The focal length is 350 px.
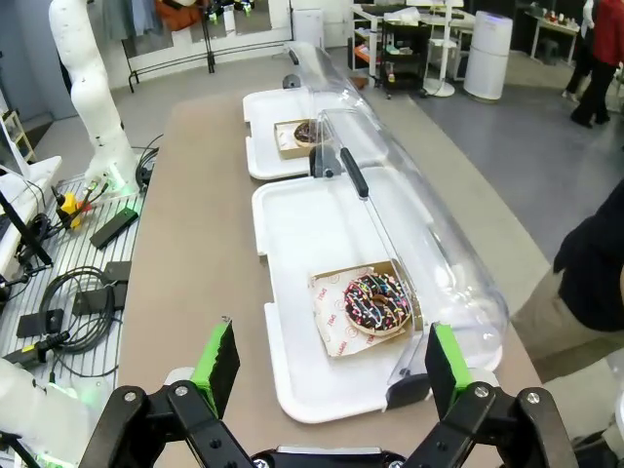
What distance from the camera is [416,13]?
2570mm

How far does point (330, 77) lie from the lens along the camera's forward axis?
65.5 cm

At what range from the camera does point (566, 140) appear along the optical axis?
244.1 cm

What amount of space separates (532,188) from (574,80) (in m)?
2.54

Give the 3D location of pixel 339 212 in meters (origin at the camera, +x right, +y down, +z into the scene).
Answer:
(0.048, -0.053, 0.643)

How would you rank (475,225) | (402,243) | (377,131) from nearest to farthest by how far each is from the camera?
(402,243) → (377,131) → (475,225)

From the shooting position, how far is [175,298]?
1.766ft

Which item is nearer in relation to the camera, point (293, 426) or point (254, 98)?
point (293, 426)

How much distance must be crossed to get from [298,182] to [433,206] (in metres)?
0.32

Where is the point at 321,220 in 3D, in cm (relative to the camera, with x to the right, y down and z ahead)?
(1.4, -3.6, 62.8)

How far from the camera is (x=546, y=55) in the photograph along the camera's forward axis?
12.257 feet

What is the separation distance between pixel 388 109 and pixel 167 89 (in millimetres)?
2316

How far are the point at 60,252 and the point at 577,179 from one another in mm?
2962

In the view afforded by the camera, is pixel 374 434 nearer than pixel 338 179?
Yes

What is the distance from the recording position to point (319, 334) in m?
0.48

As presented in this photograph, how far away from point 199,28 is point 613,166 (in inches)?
175.13

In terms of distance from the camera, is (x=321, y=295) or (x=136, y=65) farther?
(x=136, y=65)

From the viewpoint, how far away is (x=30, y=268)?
705 mm

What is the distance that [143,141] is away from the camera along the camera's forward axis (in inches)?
98.45

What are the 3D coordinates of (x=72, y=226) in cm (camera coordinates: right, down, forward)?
(-71.5, -4.3, 88.3)

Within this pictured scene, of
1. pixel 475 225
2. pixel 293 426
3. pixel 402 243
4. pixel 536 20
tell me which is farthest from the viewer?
pixel 536 20

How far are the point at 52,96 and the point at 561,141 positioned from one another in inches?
202.02

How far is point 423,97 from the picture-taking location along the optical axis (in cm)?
292.9
